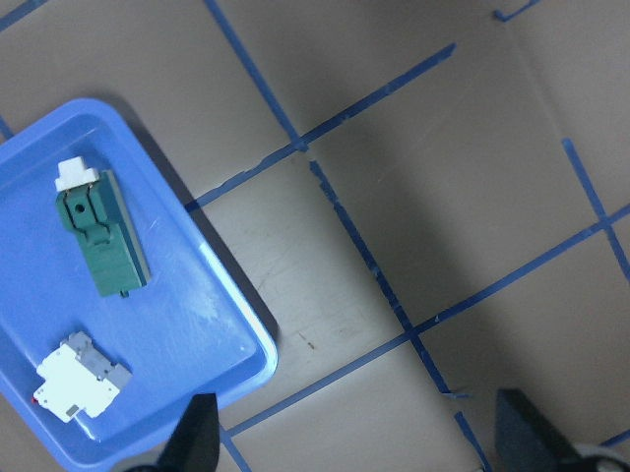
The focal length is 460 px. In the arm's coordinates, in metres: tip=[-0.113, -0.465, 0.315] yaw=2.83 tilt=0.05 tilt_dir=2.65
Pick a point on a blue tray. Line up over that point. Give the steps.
Blue tray: at (212, 295)
Spot straight below the gripper: (315, 255)
Gap right in the picture ~ -0.109 m
Gap up in the picture ~ -0.039 m
Picture right, in the arm's axes = (cos(yaw), sin(yaw)) = (cos(2.83), sin(2.83)) = (-0.952, 0.307)
Picture up, in the arm's axes = (-sin(yaw), cos(yaw)) = (-0.307, -0.952)
Move = gap right * picture right + gap up * picture up = -0.109 * (-0.952, 0.307) + (-0.039) * (-0.307, -0.952) = (0.116, 0.004) m
New position = tip + move = (-0.113, -0.465) + (0.116, 0.004) = (0.003, -0.461) m
Distance to move = sqrt(0.116**2 + 0.004**2) = 0.116 m
Lined up before the move (within 0.02 m)? 0.116 >= 0.02, so no
